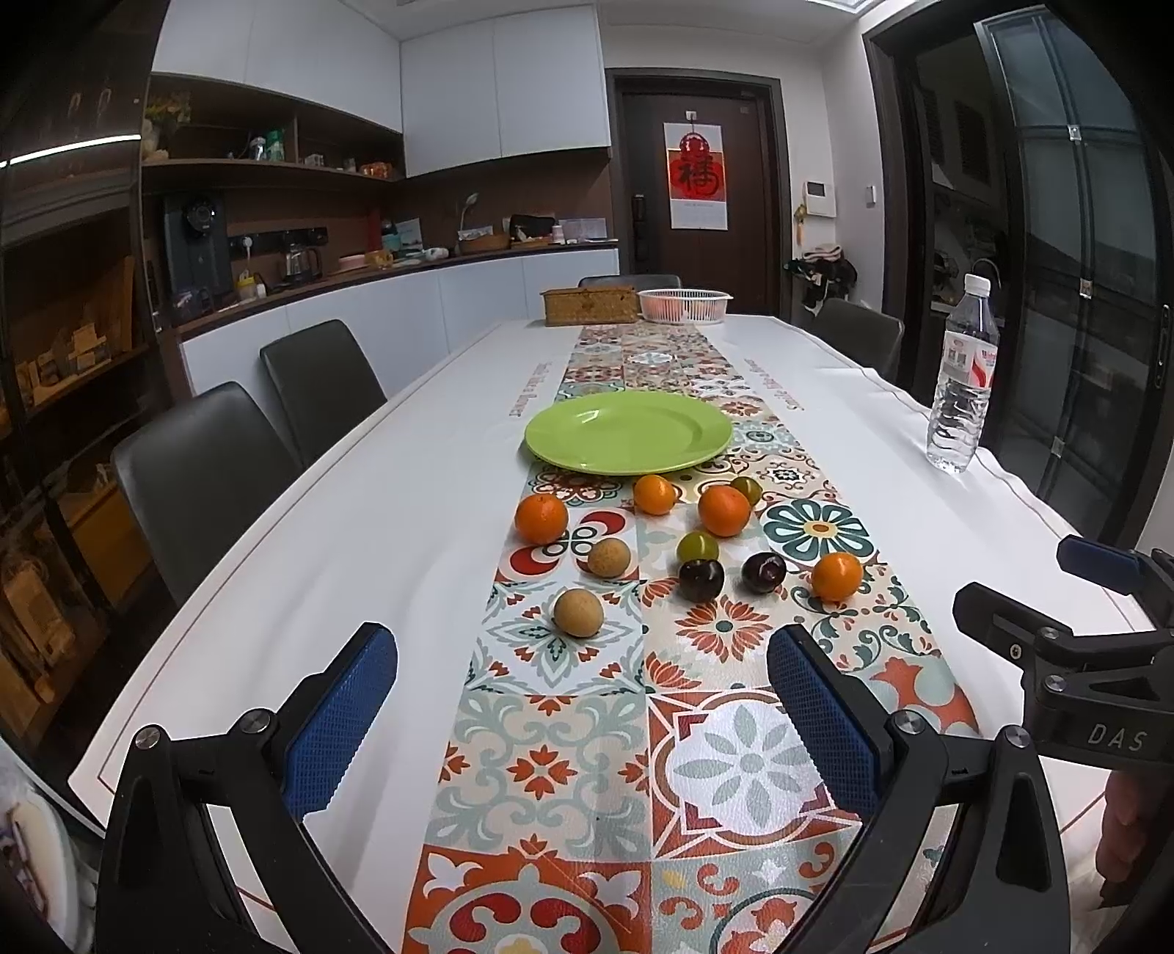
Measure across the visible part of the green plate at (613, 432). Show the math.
Real size ≈ 21.1 cm
Opposite edges: (525, 432), (731, 432)
Apparent size = 731 - 525 = 206 px
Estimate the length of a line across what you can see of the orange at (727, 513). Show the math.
Real size ≈ 3.8 cm
Opposite edges: (701, 495), (744, 526)
Apparent size = sqrt((744 - 701)^2 + (526 - 495)^2) = 53 px
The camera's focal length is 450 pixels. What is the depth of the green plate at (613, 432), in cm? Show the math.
Depth = focal length * real size / apparent size = 450 * 21.1 / 206 = 46.1 cm
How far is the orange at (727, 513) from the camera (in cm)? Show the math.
Depth = focal length * real size / apparent size = 450 * 3.8 / 53 = 32.3 cm
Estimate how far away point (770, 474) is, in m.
0.40
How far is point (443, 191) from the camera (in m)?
1.92
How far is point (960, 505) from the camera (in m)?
0.32
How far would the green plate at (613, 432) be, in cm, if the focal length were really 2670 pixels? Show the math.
Depth = focal length * real size / apparent size = 2670 * 21.1 / 206 = 273.5 cm
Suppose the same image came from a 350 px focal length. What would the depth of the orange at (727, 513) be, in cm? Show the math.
Depth = focal length * real size / apparent size = 350 * 3.8 / 53 = 25.1 cm
